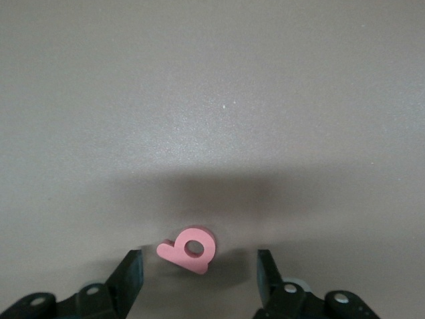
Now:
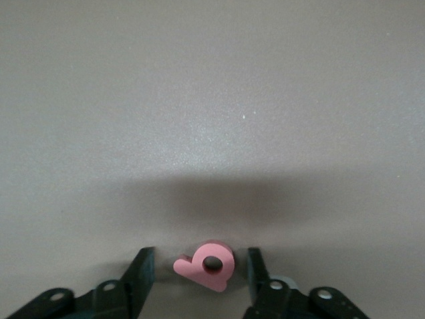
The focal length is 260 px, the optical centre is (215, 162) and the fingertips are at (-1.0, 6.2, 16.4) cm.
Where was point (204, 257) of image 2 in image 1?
[186, 241]
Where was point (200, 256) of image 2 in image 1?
[182, 240]
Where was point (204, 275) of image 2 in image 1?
[186, 258]
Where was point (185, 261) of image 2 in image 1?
[168, 245]
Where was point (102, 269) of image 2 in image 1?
[93, 267]
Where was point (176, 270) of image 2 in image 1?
[158, 253]
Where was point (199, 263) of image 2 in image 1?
[181, 246]
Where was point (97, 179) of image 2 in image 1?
[89, 176]
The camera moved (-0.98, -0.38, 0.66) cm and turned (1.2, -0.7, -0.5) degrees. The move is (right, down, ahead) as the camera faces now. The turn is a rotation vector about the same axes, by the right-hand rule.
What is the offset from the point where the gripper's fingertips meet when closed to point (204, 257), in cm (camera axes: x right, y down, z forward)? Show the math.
In image 1: (186, 241)
Lens distortion: small
Corrected for the turn = (186, 241) rotated by (-1.2, 0.7, 0.5) degrees = (188, 247)
Parallax in x = 188 - 204 = -16 px
Pixels from centre = 188 - 215 = -27 px
Depth = (focal length · move right - pixels from centre · move ahead) / parallax = (260 · (-0.98) - (-27) · 0.66) / (-16) = (-254.8 - (-17.82)) / (-16) = -236.98 / (-16) = 14.8 cm
Right of the camera = (x - centre x) · depth / focal length = (204 - 215) · 14.8 / 260 = -0.6 cm
Down from the camera = (y - centre y) · depth / focal length = (257 - 162) · 14.8 / 260 = 5.4 cm
From the fingertips = (right, down, depth) - fingertips = (-0.6, 5.4, 14.8) - (-1.0, 6.2, 16.4) = (0.4, -0.8, -1.6) cm
Would the fingertips close on that exact spot? yes
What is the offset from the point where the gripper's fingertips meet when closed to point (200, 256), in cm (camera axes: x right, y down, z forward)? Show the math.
In image 1: (182, 240)
Lens distortion: small
Corrected for the turn = (182, 240) rotated by (-1.2, 0.7, 0.5) degrees = (184, 246)
Parallax in x = 184 - 200 = -16 px
Pixels from centre = 184 - 215 = -31 px
Depth = (focal length · move right - pixels from centre · move ahead) / parallax = (260 · (-0.98) - (-31) · 0.66) / (-16) = (-254.8 - (-20.46)) / (-16) = -234.34 / (-16) = 14.6 cm
Right of the camera = (x - centre x) · depth / focal length = (200 - 215) · 14.6 / 260 = -0.8 cm
Down from the camera = (y - centre y) · depth / focal length = (256 - 162) · 14.6 / 260 = 5.3 cm
From the fingertips = (right, down, depth) - fingertips = (-0.8, 5.3, 14.6) - (-1.0, 6.2, 16.4) = (0.2, -0.9, -1.8) cm
Would the fingertips close on that exact spot? maybe
